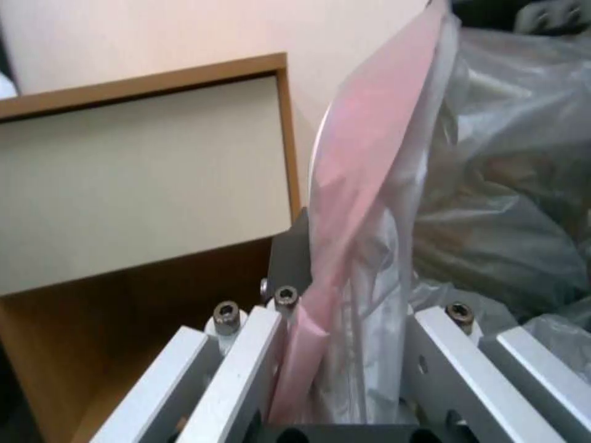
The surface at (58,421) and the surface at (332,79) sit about 66.3 centimetres from each other.
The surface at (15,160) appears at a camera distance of 31.8 centimetres.
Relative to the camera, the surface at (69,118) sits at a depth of 31.4 centimetres.
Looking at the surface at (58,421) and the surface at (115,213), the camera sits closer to the surface at (115,213).
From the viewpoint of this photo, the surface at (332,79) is 66.2 centimetres away.
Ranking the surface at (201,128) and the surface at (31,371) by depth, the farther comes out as the surface at (31,371).
